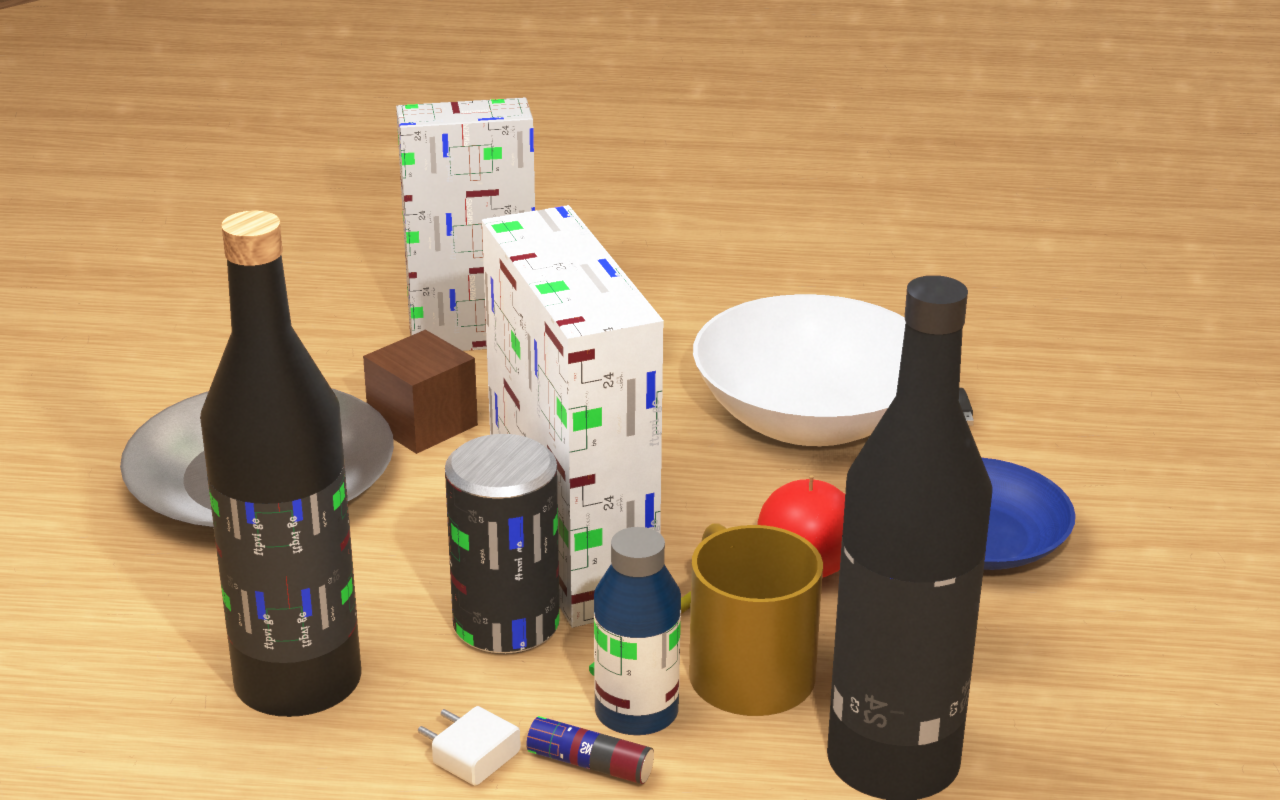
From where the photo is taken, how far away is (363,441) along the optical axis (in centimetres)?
141.2

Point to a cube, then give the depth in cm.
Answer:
(422,389), 140.4 cm

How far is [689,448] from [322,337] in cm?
32.0

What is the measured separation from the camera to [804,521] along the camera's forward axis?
1.265m

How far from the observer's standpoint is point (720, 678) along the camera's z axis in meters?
1.179

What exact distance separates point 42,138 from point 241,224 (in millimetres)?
906

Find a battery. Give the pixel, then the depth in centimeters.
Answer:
[590, 750], 113.3 centimeters

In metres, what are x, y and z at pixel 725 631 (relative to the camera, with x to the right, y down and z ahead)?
(0.049, 0.132, 1.160)

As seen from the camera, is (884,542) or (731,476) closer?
(884,542)

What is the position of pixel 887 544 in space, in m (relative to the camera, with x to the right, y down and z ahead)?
(0.127, 0.074, 1.041)

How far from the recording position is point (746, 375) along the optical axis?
149.3 cm

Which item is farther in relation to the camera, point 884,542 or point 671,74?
point 671,74

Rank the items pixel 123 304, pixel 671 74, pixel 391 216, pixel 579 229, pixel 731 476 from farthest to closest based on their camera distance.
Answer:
pixel 671 74 > pixel 391 216 > pixel 123 304 > pixel 731 476 > pixel 579 229

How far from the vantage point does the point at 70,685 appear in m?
1.206

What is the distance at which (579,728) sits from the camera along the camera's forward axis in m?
1.145

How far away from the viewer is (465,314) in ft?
5.024

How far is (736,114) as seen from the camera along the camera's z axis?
1939mm

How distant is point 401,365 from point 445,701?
0.306 metres

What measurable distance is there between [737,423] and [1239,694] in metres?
0.415
